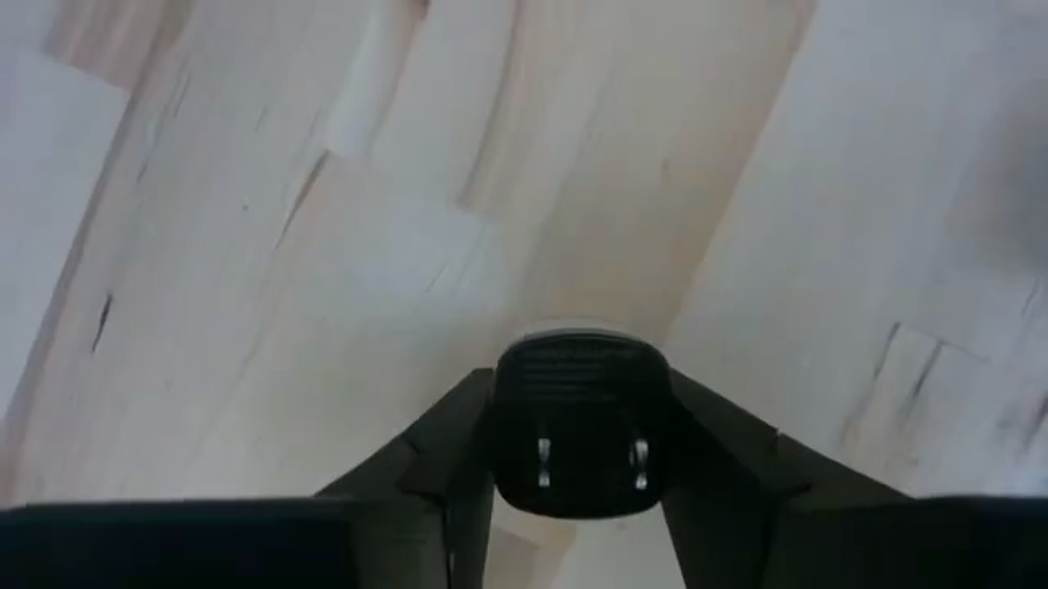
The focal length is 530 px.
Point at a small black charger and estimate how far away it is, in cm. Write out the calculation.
Location: (567, 421)
Endpoints: (580, 519), (589, 331)
Apparent span = sqrt((589 - 580)^2 + (519 - 331)^2) = 188 px
True span: about 3.0 cm
Distance = focal length * true span / apparent span = 530 * 3.0 / 188 = 8.5 cm
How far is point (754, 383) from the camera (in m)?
0.114
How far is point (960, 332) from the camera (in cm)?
11.2
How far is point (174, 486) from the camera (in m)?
0.120
